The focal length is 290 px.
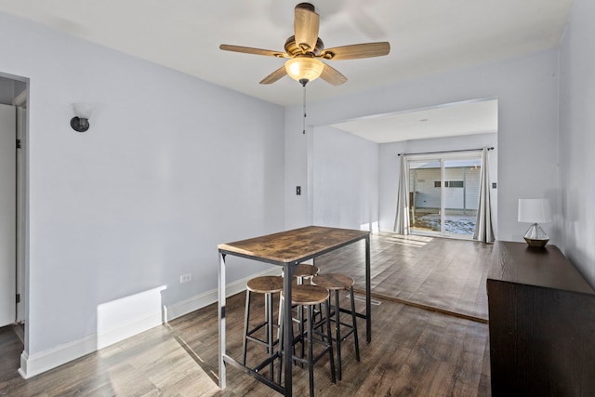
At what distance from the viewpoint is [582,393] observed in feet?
4.26

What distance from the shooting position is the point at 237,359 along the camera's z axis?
2.26 meters

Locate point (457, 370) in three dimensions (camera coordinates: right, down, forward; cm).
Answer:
(118, 126, 213)

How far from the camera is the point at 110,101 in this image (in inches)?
99.7

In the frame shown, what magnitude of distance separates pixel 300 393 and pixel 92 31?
304 centimetres

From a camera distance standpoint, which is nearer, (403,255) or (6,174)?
(6,174)

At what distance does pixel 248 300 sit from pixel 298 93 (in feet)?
8.66

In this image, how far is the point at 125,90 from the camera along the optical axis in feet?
8.63

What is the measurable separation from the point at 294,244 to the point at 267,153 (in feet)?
7.41

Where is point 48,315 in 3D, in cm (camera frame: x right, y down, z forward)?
(-190, 89, 221)

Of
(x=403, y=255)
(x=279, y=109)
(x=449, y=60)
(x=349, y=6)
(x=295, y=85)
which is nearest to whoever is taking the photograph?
(x=349, y=6)

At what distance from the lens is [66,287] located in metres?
2.30

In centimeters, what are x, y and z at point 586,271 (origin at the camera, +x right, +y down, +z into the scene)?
(165, 42, 166)

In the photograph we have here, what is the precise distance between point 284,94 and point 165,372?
3200mm

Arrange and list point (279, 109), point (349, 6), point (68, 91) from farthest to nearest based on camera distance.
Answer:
point (279, 109) → point (68, 91) → point (349, 6)

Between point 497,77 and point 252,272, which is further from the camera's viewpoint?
point 252,272

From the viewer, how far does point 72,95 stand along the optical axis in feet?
7.61

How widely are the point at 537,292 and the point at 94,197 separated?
10.1 feet

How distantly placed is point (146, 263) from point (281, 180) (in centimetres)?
216

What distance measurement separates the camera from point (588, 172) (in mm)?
1609

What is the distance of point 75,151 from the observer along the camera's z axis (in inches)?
92.1

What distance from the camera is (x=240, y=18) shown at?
2.05 m

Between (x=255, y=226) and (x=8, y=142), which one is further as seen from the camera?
(x=255, y=226)
